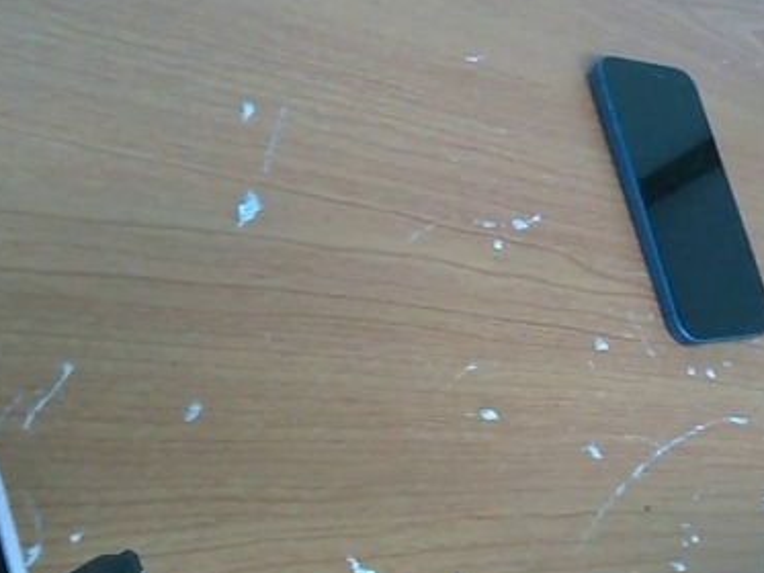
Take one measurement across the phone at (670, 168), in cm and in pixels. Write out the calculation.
Physical span ~ 14.6 cm
Edge pixels: (636, 62), (726, 339)
Span in the image = sqrt((726 - 636)**2 + (339 - 62)**2) = 291 px
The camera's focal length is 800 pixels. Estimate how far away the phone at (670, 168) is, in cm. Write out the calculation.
Depth = focal length * physical span / span in the image = 800 * 14.6 / 291 = 40.1 cm
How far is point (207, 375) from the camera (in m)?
0.236
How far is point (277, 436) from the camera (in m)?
0.242
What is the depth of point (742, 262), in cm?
39.1
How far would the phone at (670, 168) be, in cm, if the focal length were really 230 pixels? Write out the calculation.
Depth = focal length * physical span / span in the image = 230 * 14.6 / 291 = 11.5 cm
